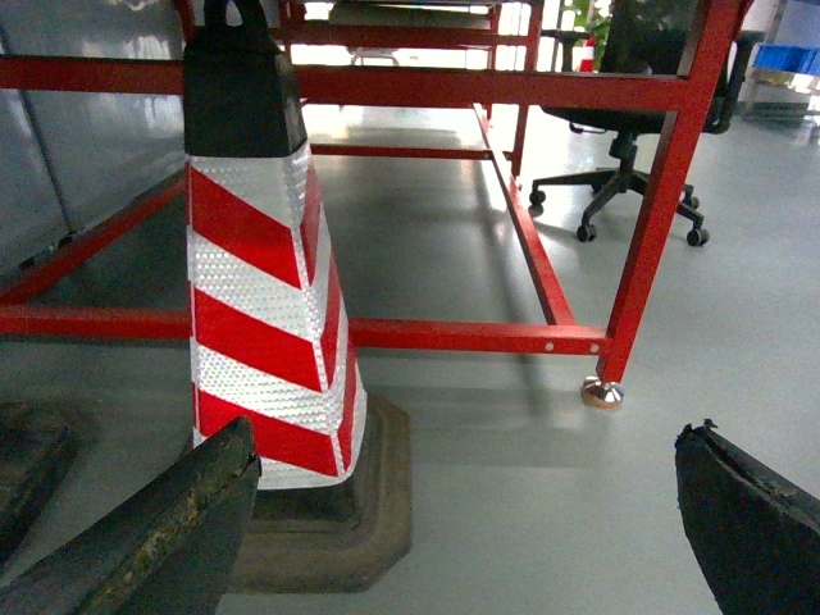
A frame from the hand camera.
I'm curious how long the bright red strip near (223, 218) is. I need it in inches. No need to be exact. 5 in
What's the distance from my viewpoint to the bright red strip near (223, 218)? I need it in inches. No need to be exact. 20 in
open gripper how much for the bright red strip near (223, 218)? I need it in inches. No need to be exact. 2 in
